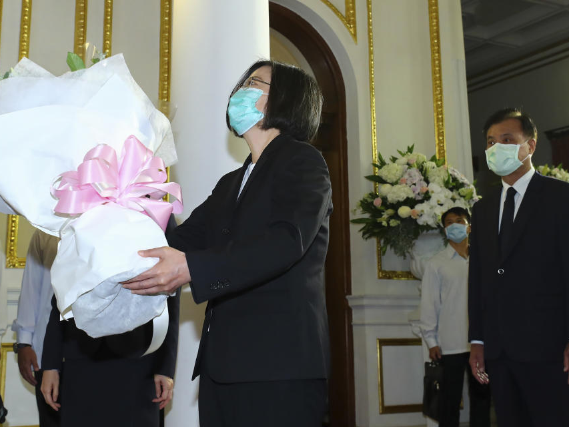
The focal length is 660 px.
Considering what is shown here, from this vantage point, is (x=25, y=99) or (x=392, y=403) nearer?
(x=25, y=99)

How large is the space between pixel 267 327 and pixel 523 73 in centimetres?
934

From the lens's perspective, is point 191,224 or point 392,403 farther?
point 392,403

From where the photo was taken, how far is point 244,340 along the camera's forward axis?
1566 mm

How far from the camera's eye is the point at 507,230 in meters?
2.69

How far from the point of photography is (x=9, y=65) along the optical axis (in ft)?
14.5

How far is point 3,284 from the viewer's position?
3.36 meters

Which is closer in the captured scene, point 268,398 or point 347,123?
point 268,398

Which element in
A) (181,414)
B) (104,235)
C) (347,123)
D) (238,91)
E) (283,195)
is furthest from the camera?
(347,123)

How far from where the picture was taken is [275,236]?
1484mm

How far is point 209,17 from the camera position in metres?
3.07

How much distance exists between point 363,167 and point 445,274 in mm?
1398

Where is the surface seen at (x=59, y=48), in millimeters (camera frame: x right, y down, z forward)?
(-1550, -1135, 4589)

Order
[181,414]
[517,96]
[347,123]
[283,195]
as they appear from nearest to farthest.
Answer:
[283,195] < [181,414] < [347,123] < [517,96]

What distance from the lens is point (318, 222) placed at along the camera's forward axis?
1.58 metres

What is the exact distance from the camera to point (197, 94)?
301 cm

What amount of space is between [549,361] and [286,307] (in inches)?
52.5

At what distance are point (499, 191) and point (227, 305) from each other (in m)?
1.71

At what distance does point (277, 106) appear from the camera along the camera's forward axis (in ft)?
6.11

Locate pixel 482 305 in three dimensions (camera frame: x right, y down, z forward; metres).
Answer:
(0.83, 0.38, 2.76)

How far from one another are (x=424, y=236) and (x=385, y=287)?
0.57 metres

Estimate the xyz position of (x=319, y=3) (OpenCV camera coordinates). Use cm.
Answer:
(30, -180, 568)

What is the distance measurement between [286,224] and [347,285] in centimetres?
415
